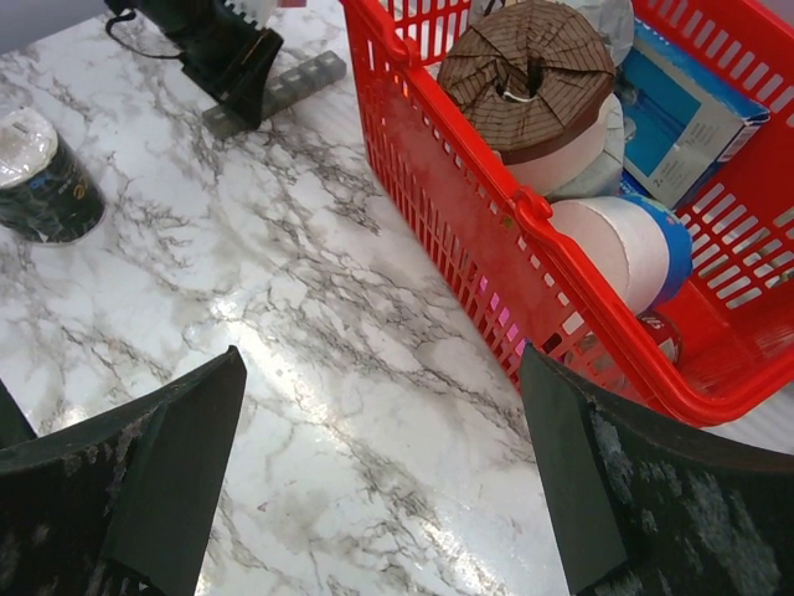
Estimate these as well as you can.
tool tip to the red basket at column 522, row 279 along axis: 153 mm
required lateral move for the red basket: right
